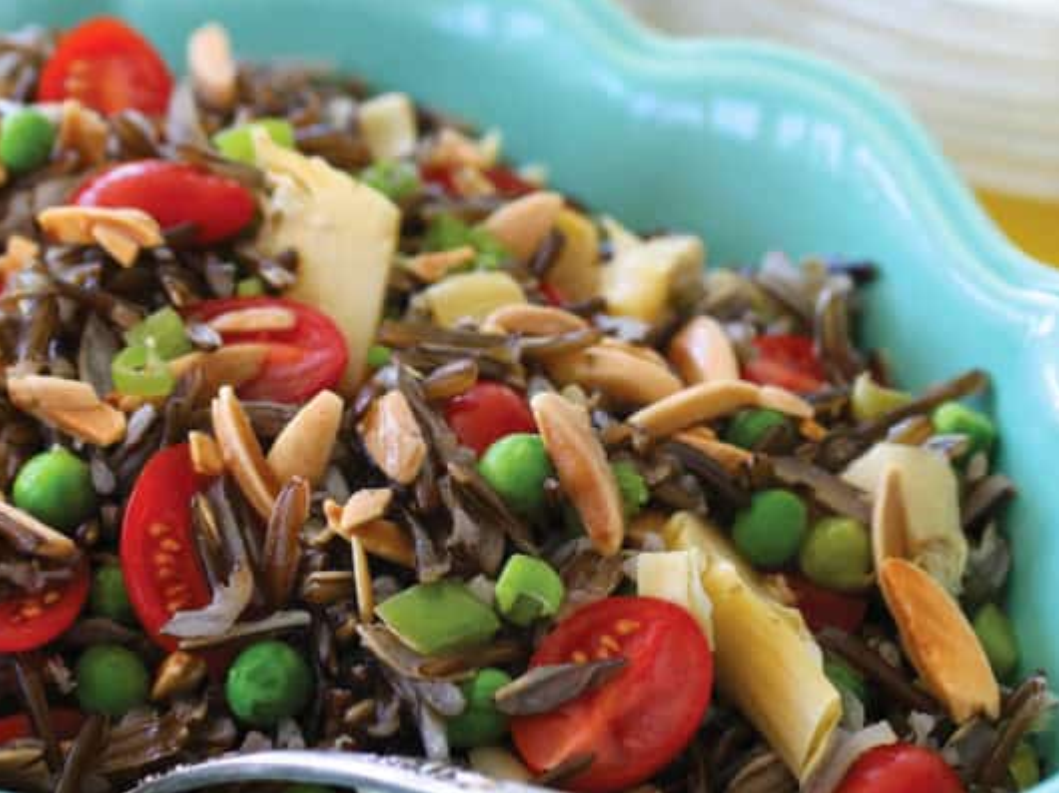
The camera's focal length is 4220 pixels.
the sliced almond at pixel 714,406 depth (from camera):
585 mm
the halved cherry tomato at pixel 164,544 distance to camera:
556 mm
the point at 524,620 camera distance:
544 mm
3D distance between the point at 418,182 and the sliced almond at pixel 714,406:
79 mm
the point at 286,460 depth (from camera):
563 mm
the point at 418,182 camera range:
643 mm
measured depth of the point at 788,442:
591 mm
